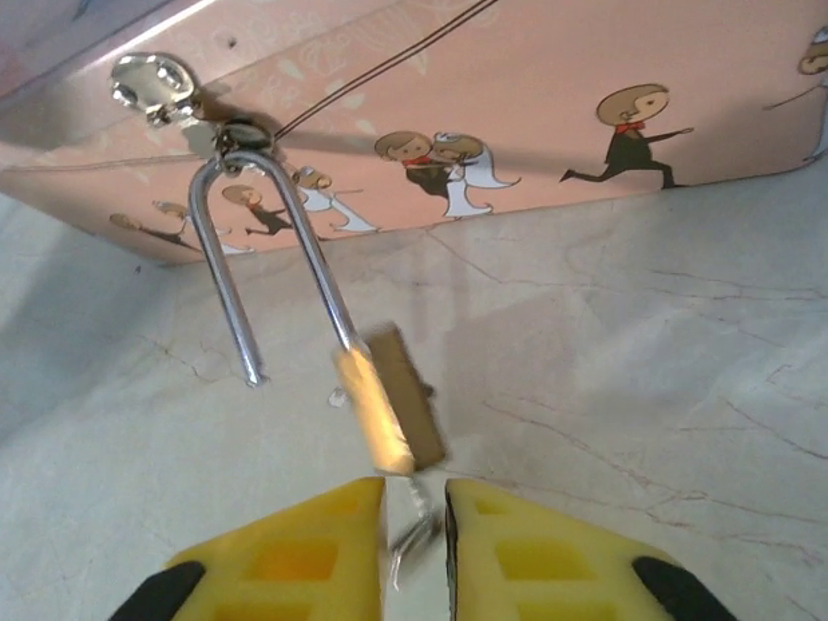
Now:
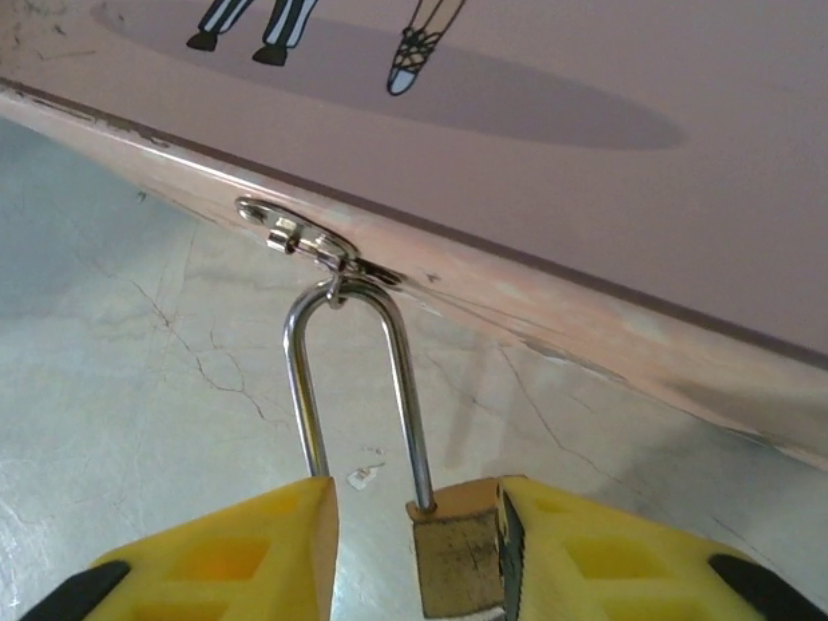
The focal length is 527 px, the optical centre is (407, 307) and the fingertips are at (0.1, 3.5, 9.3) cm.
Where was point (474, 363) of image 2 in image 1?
[410, 255]
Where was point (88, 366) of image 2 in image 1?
[110, 416]
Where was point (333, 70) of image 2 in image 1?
out of view
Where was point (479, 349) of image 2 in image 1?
[411, 243]
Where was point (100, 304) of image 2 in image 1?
[115, 364]
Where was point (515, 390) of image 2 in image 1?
[448, 257]
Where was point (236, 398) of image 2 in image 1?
[226, 382]
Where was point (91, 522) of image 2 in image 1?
[122, 551]
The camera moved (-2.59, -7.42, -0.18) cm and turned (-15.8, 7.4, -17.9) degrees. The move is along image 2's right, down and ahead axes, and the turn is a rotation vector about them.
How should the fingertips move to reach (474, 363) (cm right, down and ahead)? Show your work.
Same point in image 1: (410, 255)
Lens distortion: small
Without the rotation = (410, 255) rotated by (15.8, -7.4, 17.9) degrees = (381, 94)
Parallax in y = 94 - 363 = -269 px
Pixels from centre = 94 - 307 = -213 px
Depth = (focal length * move down - pixels from centre * move ahead) / parallax = (527 * (-7.42) - (-213) * (-0.18)) / (-269) = (-3910.34 - 38.34) / (-269) = -3948.68 / (-269) = 14.7 cm
Right of the camera = (x - centre x) * depth / focal length = (474 - 407) * 14.7 / 527 = 1.9 cm
Down from the camera = (y - centre y) * depth / focal length = (363 - 307) * 14.7 / 527 = 1.6 cm
Offset = (right, down, depth) - fingertips = (1.9, 1.6, 14.7) - (0.1, 3.5, 9.3) = (1.8, -1.9, 5.4) cm
Would closing now pinch that exact spot? no
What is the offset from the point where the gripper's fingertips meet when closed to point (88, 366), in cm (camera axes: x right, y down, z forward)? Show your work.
Same point in image 1: (110, 416)
Lens distortion: small
Without the rotation = (110, 416) rotated by (15.8, -7.4, 17.9) degrees = (13, 158)
Parallax in y = 158 - 366 = -208 px
Pixels from centre = 158 - 307 = -149 px
Depth = (focal length * move down - pixels from centre * move ahead) / parallax = (527 * (-7.42) - (-149) * (-0.18)) / (-208) = (-3910.34 - 26.82) / (-208) = -3937.16 / (-208) = 18.9 cm
Right of the camera = (x - centre x) * depth / focal length = (88 - 407) * 18.9 / 527 = -11.4 cm
Down from the camera = (y - centre y) * depth / focal length = (366 - 307) * 18.9 / 527 = 2.1 cm
Offset = (right, down, depth) - fingertips = (-11.4, 2.1, 18.9) - (0.1, 3.5, 9.3) = (-11.5, -1.4, 9.6) cm
Would closing now pinch that exact spot? no
